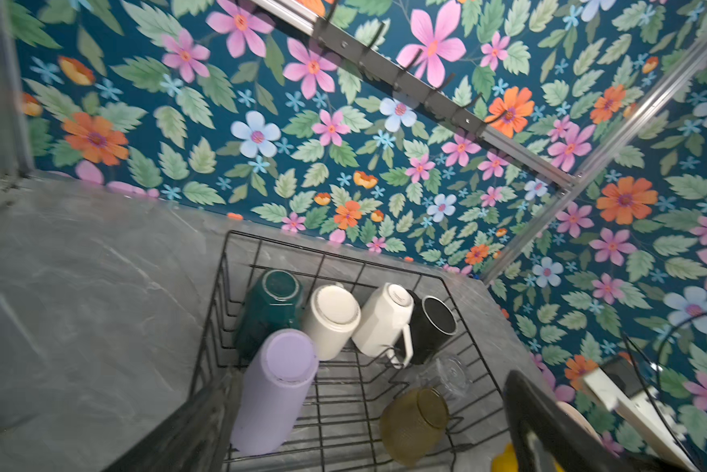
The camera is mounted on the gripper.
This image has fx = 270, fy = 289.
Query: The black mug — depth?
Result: around 46.6 cm
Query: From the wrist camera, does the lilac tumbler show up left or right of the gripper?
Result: left
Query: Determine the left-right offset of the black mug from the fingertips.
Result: right: 11.2 cm
